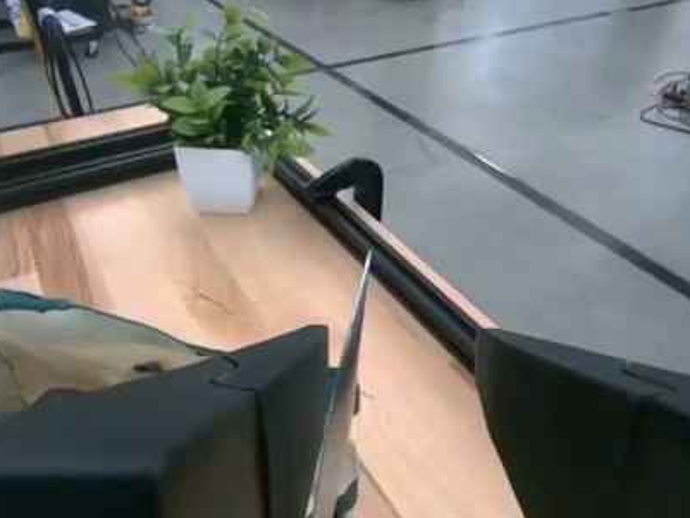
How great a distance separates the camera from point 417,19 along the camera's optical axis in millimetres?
3997

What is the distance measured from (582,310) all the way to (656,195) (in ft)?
2.779

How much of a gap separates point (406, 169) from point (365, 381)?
2.045 meters

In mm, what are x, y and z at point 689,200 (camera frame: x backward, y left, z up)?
(-2172, -1350, 229)

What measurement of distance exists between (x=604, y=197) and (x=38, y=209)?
2126mm

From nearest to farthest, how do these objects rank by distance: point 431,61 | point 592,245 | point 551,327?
point 551,327, point 592,245, point 431,61

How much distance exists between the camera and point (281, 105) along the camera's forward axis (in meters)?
0.468

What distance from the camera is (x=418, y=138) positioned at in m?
2.553

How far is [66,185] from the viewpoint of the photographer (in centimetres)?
52.9

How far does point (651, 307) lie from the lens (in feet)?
5.552

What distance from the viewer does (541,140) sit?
2.551m

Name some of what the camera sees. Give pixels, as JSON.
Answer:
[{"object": "upright trowel blade", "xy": [350, 394]}]

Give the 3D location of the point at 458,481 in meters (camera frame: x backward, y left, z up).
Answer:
(-0.303, -0.062, -0.120)

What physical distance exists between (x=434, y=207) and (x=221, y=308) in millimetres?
1770

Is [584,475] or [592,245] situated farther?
[592,245]

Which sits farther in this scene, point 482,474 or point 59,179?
point 59,179

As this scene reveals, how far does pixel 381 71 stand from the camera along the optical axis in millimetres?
3211

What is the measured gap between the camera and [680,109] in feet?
9.403
